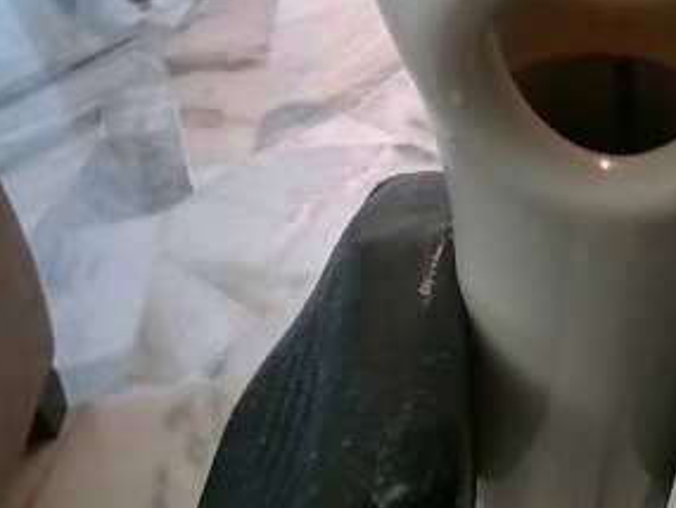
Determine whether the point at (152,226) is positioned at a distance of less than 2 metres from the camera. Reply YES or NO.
YES.
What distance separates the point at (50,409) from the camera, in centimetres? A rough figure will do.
113 centimetres.
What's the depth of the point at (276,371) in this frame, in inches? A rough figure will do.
3 inches.
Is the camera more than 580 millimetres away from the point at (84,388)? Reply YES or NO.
YES.
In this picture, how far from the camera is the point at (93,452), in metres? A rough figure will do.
1.12 metres.
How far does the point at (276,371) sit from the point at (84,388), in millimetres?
1164 millimetres.
